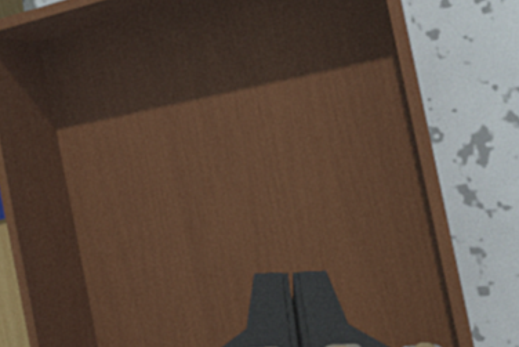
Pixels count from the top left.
In the gripper's camera frame: up or down to point at the point at (446,343)? down
Measure how far the point at (439,80) sits above or below the gripper's centerline in the wrist view. (Unit: centimeters) Positive means down. -0.1
Please report the distance between the fingertips and the tray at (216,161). (Unit: centimeters) 15.7
How far to go forward till I'm level with the point at (439,80) in centimeters? 13.2
How far to the side of the end effector does the point at (446,343) lie in centimeters? Positive means left. -8.3
How far apart sideways are the gripper tips and the point at (439,80), and in what direction in centimeters? Positive means left. -8.1
Work out how far the point at (446,343) is from the camera's viewpoint. (Unit: centimeters) 24.7
